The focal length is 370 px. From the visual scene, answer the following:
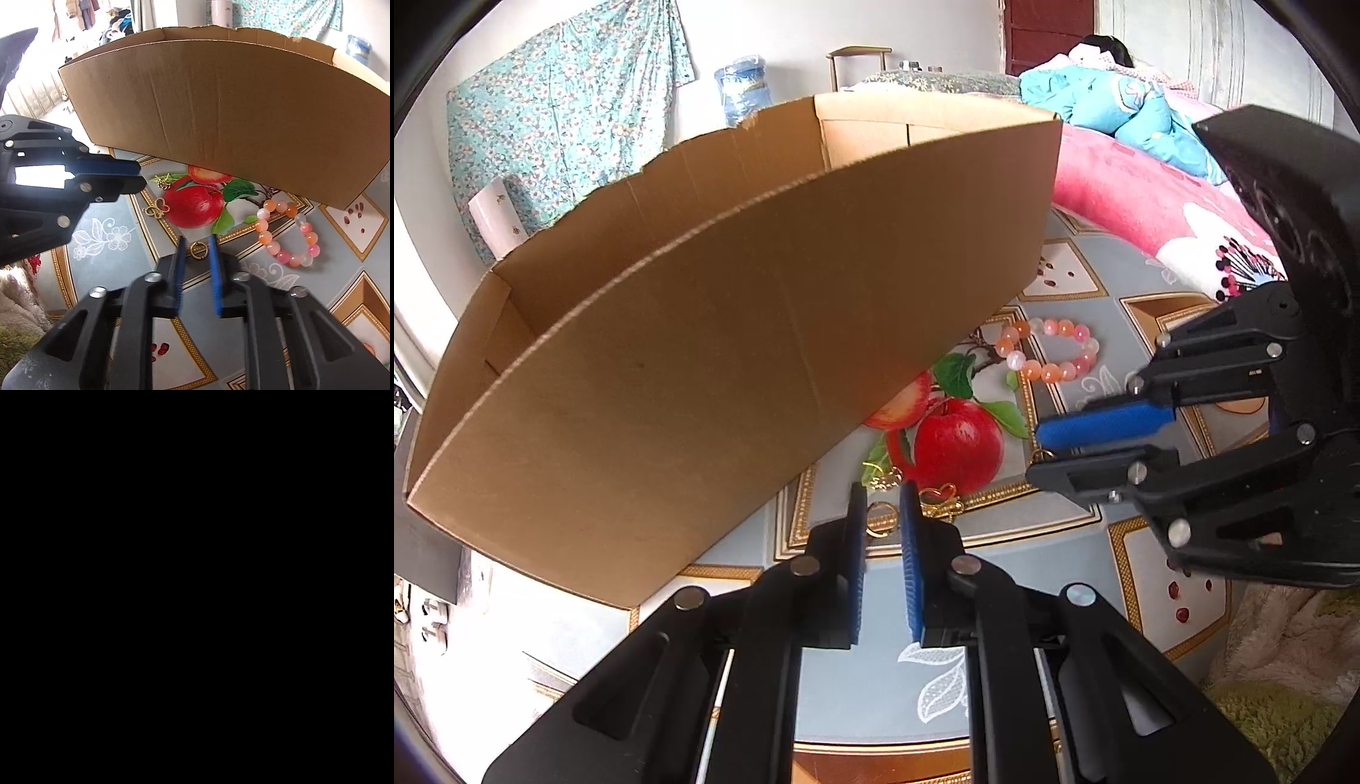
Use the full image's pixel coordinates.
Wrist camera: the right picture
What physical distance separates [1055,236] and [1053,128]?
0.134 meters

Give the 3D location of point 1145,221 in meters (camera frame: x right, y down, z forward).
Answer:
(0.270, -0.187, 0.269)

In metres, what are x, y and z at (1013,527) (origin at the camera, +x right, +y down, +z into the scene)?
(0.055, 0.049, 0.139)

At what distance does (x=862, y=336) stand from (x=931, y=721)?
14.4 cm

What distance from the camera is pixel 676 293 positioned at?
0.071m

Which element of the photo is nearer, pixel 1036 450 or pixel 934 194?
pixel 934 194

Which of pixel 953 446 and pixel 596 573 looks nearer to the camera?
pixel 596 573

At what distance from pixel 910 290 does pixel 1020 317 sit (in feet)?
0.339

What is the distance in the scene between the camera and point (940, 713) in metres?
0.098

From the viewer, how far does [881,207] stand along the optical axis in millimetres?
98

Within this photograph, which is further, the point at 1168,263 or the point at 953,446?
the point at 1168,263

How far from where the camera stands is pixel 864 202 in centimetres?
9.3

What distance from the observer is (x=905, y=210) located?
0.345 feet

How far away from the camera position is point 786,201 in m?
0.076

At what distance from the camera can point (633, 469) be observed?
0.090 meters

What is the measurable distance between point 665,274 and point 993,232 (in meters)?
0.139

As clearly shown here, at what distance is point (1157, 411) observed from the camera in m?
0.109
